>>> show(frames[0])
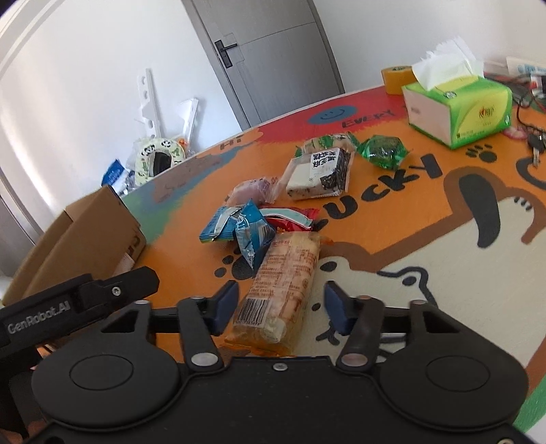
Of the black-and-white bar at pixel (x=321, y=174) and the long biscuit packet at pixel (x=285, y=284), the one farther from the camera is the black-and-white bar.
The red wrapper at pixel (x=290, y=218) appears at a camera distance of 216 mm.
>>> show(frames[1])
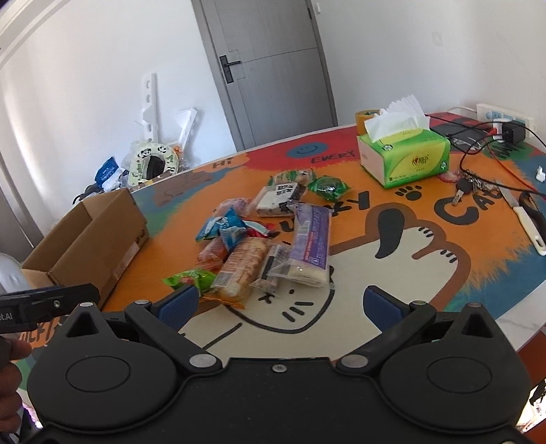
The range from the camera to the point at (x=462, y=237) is 241 mm.
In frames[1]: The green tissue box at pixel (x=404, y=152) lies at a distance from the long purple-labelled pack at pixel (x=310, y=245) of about 205 mm.
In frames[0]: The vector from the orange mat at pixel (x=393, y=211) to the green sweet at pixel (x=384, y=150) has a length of 66 mm.
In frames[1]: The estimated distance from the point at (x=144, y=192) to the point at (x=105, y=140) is 1696 mm.
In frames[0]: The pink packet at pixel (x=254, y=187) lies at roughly 264 mm from the camera.
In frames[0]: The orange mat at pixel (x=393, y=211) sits 201 mm from the camera.
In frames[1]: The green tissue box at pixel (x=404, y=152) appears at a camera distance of 325 mm.
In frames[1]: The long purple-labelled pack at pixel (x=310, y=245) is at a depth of 255 mm.
